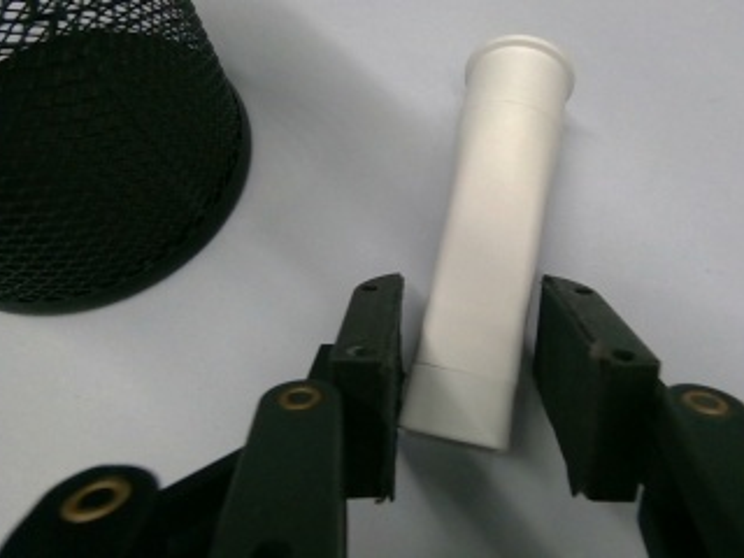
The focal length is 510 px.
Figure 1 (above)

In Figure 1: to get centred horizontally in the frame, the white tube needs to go left.
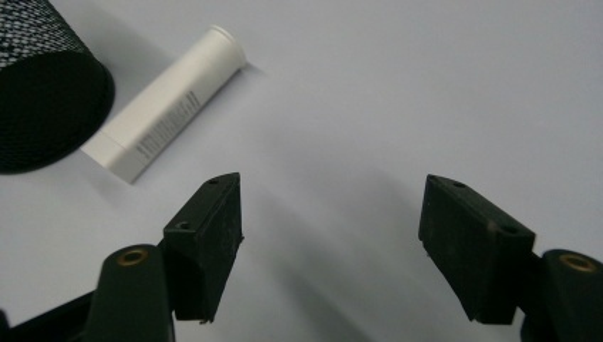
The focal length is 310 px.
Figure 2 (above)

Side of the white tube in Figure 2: left.
